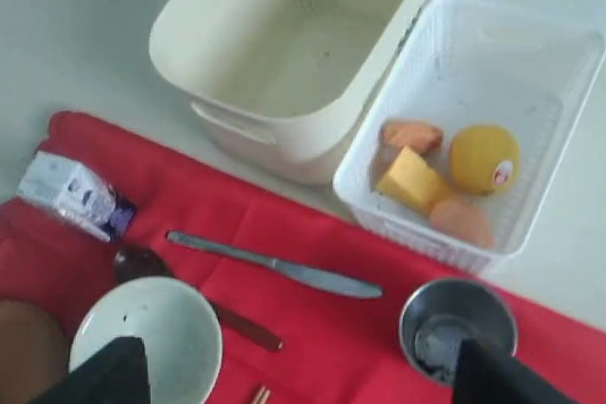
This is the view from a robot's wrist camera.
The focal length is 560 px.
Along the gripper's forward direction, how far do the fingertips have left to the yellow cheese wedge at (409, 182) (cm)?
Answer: 35.5 cm more.
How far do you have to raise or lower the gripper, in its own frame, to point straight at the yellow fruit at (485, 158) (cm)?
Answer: The gripper should go 3.8 cm down.
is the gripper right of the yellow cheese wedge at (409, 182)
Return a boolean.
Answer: False
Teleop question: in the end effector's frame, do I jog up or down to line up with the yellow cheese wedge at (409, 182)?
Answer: It's down in the gripper's frame.
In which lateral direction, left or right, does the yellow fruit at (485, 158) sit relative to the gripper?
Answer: The answer is right.
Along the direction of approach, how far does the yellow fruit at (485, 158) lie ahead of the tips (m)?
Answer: Approximately 0.339 m.
